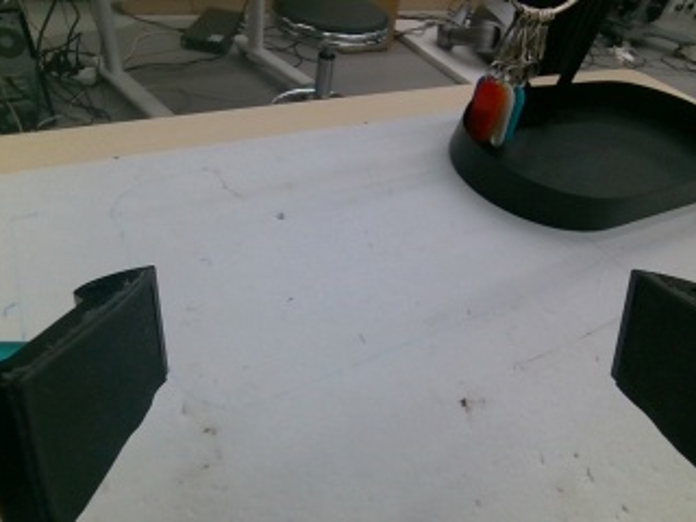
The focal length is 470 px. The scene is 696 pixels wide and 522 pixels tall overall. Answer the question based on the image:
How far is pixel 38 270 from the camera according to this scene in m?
0.239

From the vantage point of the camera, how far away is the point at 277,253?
27.4 cm

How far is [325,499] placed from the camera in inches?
7.13

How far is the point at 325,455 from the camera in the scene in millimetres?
193

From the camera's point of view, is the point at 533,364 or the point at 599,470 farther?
the point at 533,364

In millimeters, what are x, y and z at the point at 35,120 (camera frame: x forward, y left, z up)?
(1397, 939, 422)

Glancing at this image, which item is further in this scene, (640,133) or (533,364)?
(640,133)

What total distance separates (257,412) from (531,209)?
23.1cm

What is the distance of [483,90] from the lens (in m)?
0.357

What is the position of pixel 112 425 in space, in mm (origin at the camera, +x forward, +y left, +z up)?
(71, 36, -25)

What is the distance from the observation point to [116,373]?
7.3 centimetres

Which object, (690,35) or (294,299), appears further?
(690,35)

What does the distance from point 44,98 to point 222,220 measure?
1.447 meters

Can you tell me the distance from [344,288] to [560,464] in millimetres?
132

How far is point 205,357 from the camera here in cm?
21.8

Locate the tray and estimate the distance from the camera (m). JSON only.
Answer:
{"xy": [640, 172], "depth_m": 0.411}

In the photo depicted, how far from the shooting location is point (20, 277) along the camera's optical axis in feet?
0.770

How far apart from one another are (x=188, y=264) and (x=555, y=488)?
0.207 m
